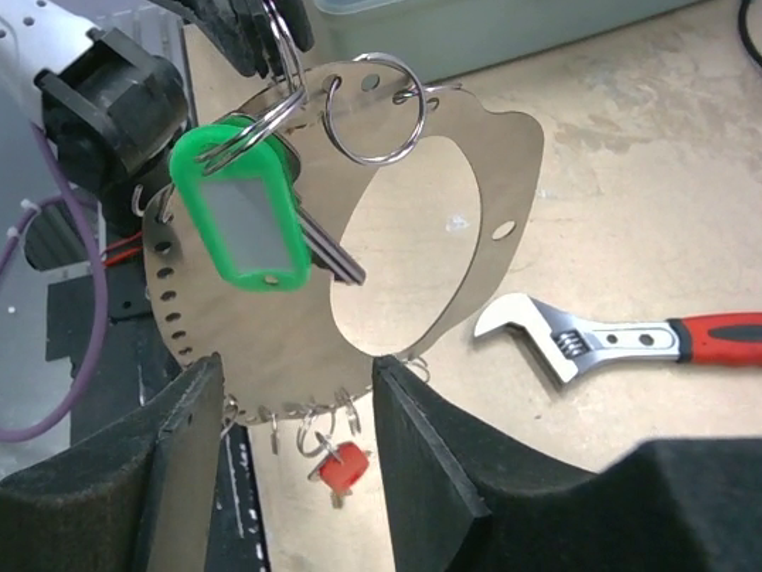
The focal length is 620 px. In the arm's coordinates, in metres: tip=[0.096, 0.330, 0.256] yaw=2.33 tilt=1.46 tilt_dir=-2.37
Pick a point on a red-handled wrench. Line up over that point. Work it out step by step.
Red-handled wrench: at (742, 340)
Spot straight below the gripper: (354, 552)
Error right in the image ≈ 0.242 m
Error up in the image ≈ 0.105 m
Image right, in the arm's axes = (cos(yaw), sin(yaw)) = (cos(2.33), sin(2.33)) = (-0.688, 0.725)
Image up, in the arm's axes = (-sin(yaw), cos(yaw)) = (-0.725, -0.688)
Move = error right * image right + error up * image up = 0.242 * (-0.688, 0.725) + 0.105 * (-0.725, -0.688) = (-0.243, 0.103) m
New position = tip + move = (0.096, 0.330) + (-0.243, 0.103) = (-0.147, 0.433) m
Distance to move = sqrt((-0.243)^2 + 0.103^2) = 0.264 m
Lined up before the move (within 0.02 m)? 0.264 >= 0.02, so no
